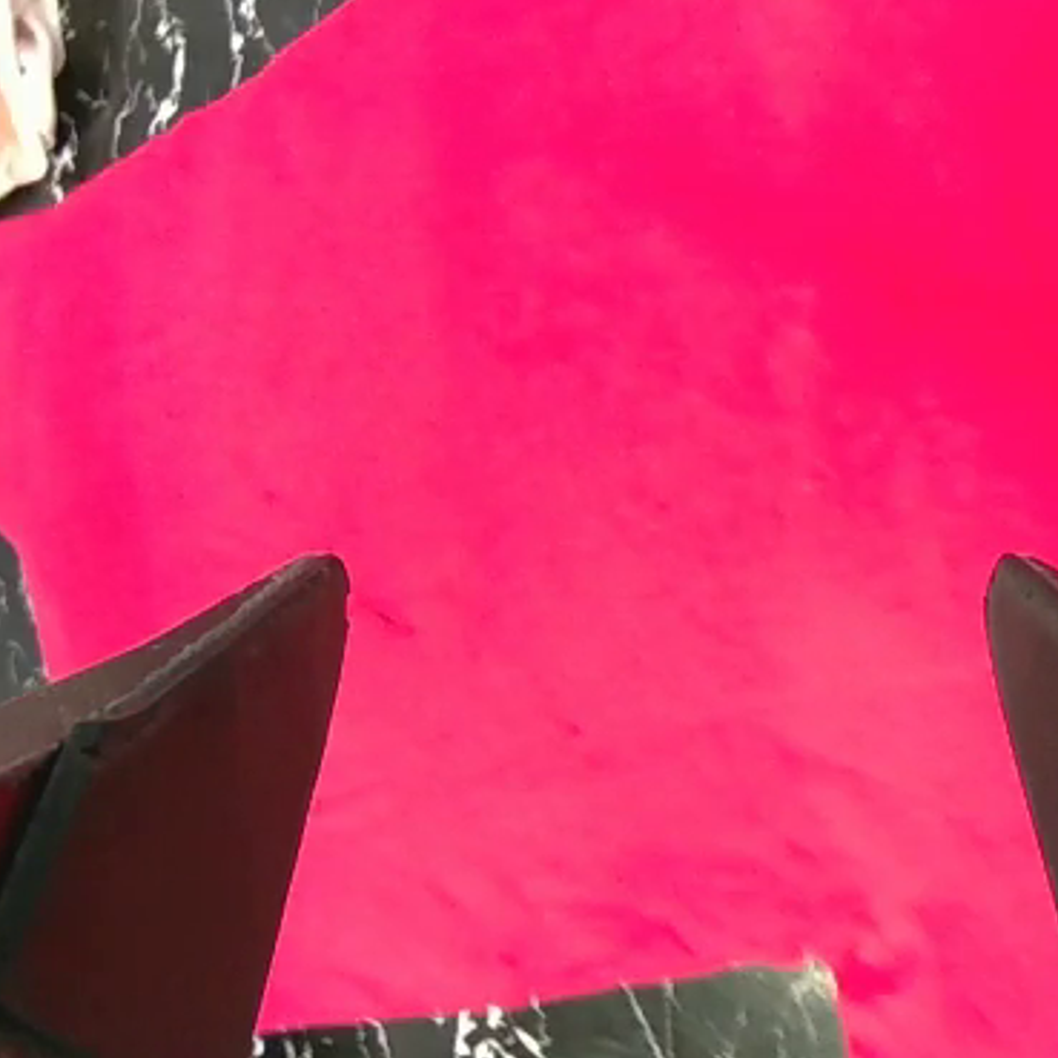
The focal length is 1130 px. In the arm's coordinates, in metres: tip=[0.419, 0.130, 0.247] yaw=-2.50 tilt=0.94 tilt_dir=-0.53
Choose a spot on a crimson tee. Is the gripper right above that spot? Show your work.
Crimson tee: pixel (723, 394)
Where the gripper would land: (1021, 472)
Gap right in the image ≈ -0.104 m
Gap up in the image ≈ 0.026 m
Image right, in the arm's axes = (cos(yaw), sin(yaw)) = (cos(-2.50), sin(-2.50)) = (-0.801, -0.598)
Image up, in the arm's axes = (-sin(yaw), cos(yaw)) = (0.598, -0.801)
Move = gap right × image right + gap up × image up = -0.104 × (-0.801, -0.598) + 0.026 × (0.598, -0.801) = (0.099, 0.041) m
Target = tip + move = (0.419, 0.130) + (0.099, 0.041) = (0.518, 0.171) m
Distance to move = √(0.099² + 0.041²) = 0.107 m
Lined up (within 0.02 m)? 0.107 ≥ 0.02, so no
